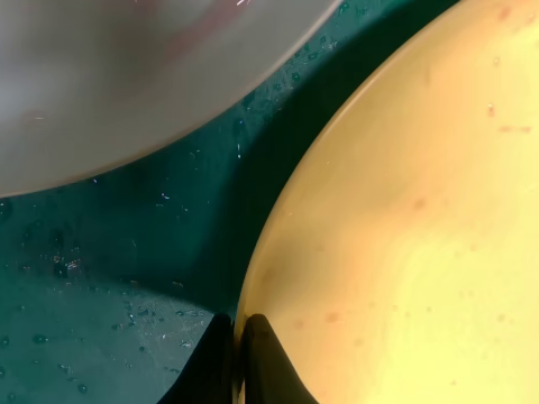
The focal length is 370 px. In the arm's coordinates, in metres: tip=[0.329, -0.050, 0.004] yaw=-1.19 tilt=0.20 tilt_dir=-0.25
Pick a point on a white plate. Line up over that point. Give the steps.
White plate: pixel (38, 89)
Where the gripper would land: (232, 315)
Gap right in the image ≈ -0.043 m
Gap up in the image ≈ 0.060 m
Image right, in the arm's axes = (cos(yaw), sin(yaw)) = (cos(-1.19), sin(-1.19)) = (0.372, -0.928)
Image up, in the arm's axes = (-sin(yaw), cos(yaw)) = (0.928, 0.372)
Move = gap right × image right + gap up × image up = -0.043 × (0.372, -0.928) + 0.060 × (0.928, 0.372) = (0.040, 0.062) m
Goal = tip + move = (0.329, -0.050) + (0.040, 0.062) = (0.369, 0.012) m
Distance to move = √(0.040² + 0.062²) = 0.074 m
Already lined up (within 0.02 m)? 0.074 ≥ 0.02, so no
